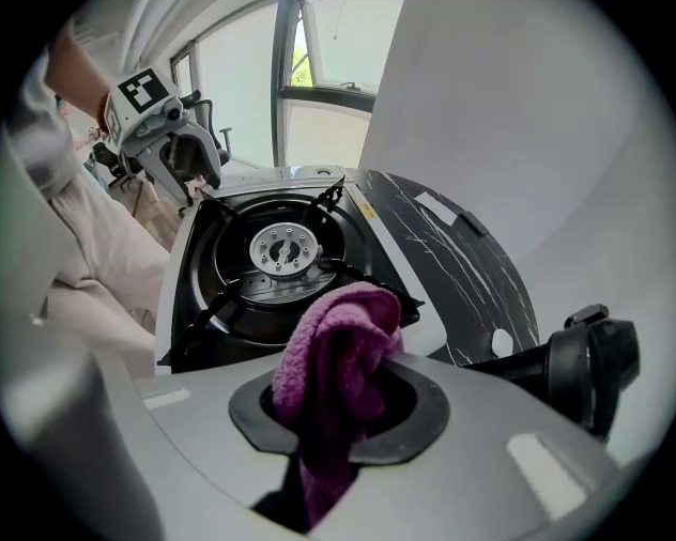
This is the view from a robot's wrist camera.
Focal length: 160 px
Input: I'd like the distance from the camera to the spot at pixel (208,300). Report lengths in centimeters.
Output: Somewhere near 11.4 centimeters.
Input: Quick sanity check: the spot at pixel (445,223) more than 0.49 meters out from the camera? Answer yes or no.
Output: no
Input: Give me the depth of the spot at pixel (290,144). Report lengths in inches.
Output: I'd estimate 48.0 inches.
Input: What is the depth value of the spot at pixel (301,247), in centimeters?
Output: About 16.6 centimeters.
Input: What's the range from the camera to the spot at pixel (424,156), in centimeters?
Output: 56.9 centimeters or so.
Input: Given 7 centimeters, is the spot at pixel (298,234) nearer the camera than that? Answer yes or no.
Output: no
